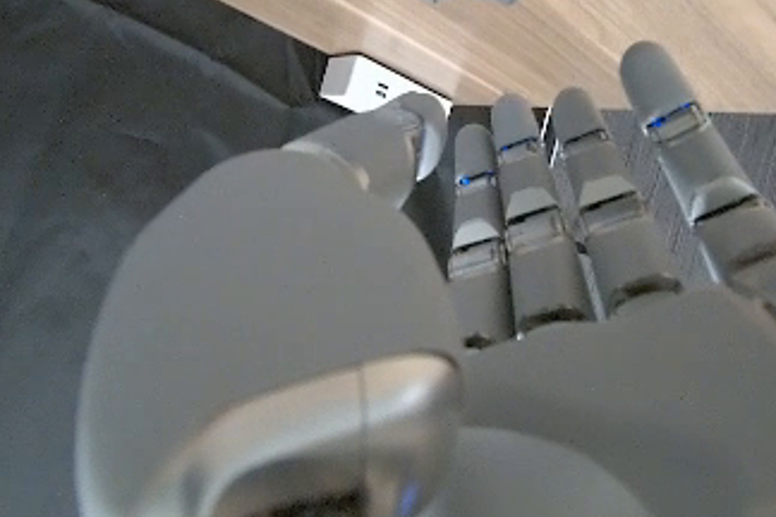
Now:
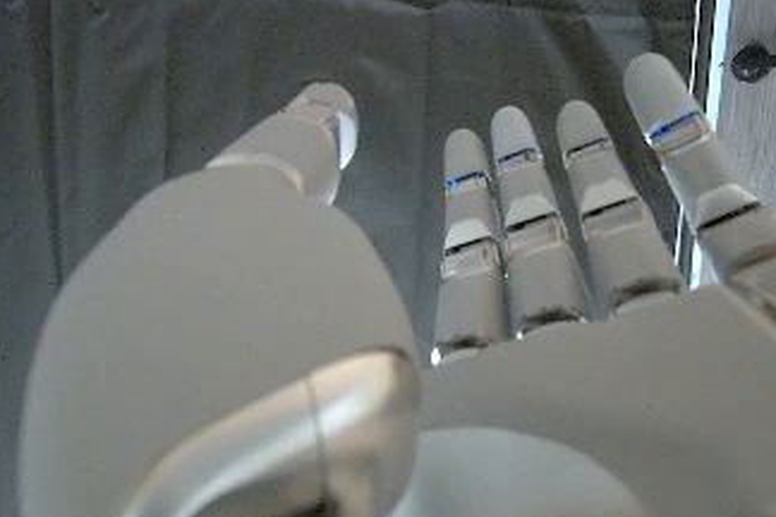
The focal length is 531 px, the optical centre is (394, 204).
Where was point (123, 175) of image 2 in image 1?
out of view
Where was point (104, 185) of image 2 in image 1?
out of view
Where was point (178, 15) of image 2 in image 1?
out of view
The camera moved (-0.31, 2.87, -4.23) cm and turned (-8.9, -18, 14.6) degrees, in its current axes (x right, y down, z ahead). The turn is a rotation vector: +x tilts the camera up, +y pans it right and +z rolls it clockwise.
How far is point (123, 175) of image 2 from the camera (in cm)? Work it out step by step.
Match in image 1: out of view, so can't triangulate
Depth ≈ 55.6 cm
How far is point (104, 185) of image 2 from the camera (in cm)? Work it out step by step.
Match in image 1: out of view, so can't triangulate
Depth ≈ 55.2 cm
